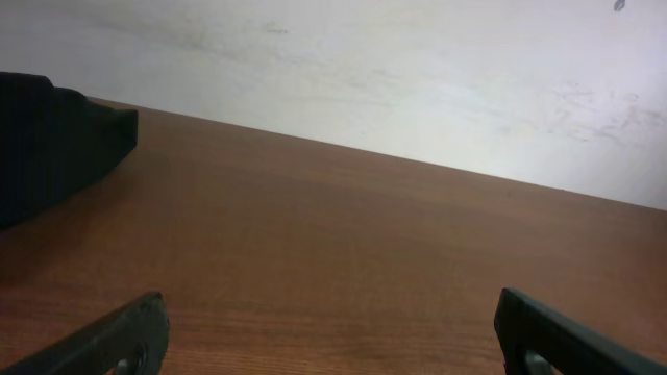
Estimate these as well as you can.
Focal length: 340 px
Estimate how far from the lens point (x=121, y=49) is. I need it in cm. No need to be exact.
52 centimeters.
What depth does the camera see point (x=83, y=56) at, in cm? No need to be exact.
52 centimeters.
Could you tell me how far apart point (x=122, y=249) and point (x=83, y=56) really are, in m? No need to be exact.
0.39 meters.
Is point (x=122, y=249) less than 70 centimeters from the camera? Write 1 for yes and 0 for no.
1
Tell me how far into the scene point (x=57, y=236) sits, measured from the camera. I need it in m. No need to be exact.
0.30 meters.
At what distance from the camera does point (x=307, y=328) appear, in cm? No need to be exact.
29 centimeters.
